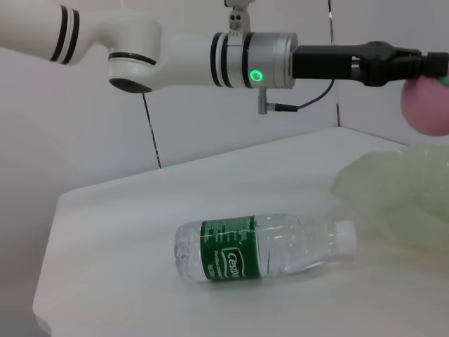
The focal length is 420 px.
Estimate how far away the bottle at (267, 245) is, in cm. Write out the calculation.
Physical size ≈ 17.5 cm
Opposite edges: (174, 252), (356, 239)
Size in the image = √((356 - 174)² + (252 - 239)²) = 182 px
Distance = focal length × physical size / size in the image = 420 × 17.5 / 182 = 40.4 cm
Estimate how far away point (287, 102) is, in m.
0.90
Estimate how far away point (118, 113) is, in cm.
80.9
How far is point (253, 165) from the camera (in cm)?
78.2
